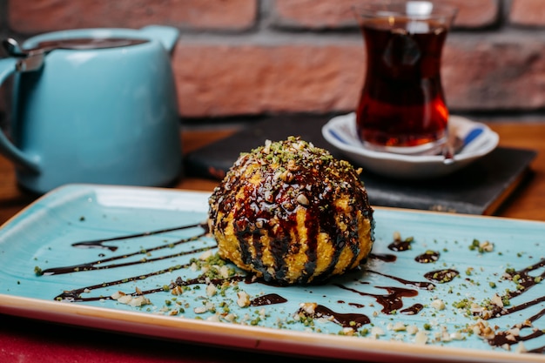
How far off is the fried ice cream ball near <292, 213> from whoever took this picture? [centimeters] Its depth is about 53.9 centimeters.
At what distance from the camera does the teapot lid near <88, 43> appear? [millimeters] The teapot lid near <88, 43> sits about 677 millimeters away.
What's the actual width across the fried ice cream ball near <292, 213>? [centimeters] Somewhere near 8.5 centimeters.
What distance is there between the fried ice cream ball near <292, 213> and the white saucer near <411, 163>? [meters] Estimated: 0.128 meters.
